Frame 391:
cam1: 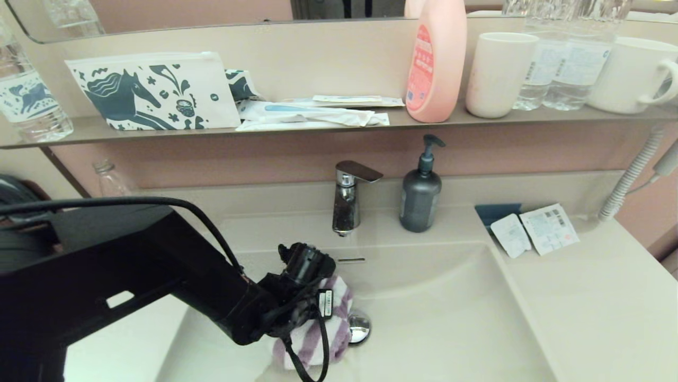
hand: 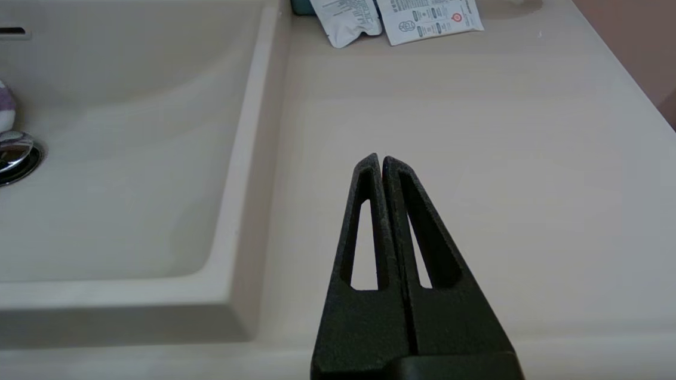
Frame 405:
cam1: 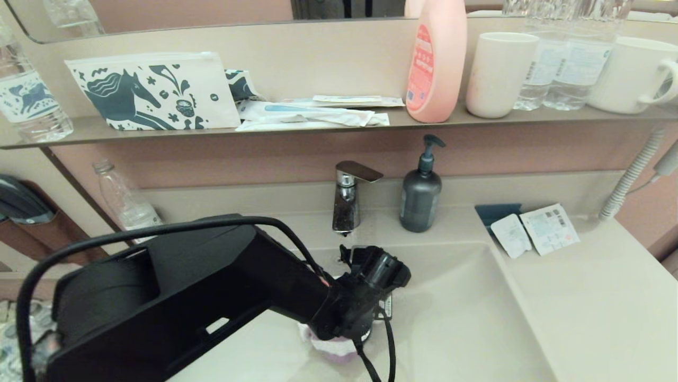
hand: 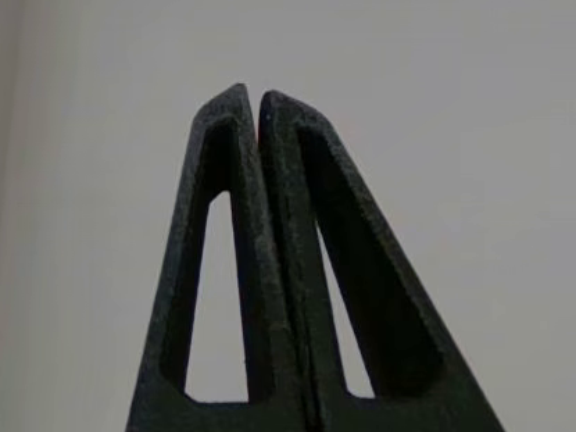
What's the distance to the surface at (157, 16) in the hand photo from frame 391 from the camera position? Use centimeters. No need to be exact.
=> 41 cm
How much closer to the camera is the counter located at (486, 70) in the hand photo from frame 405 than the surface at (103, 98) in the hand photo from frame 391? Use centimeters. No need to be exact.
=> 10 cm
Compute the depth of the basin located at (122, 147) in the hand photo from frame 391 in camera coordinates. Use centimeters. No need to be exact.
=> 42 cm
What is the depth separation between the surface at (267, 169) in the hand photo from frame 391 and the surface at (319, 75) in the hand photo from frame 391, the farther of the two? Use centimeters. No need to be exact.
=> 10 cm
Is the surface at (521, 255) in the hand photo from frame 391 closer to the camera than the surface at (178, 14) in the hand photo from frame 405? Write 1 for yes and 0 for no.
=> 1
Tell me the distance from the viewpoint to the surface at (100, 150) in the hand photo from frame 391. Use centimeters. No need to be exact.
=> 43 cm
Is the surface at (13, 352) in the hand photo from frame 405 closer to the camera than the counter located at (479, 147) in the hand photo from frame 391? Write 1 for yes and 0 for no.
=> 1
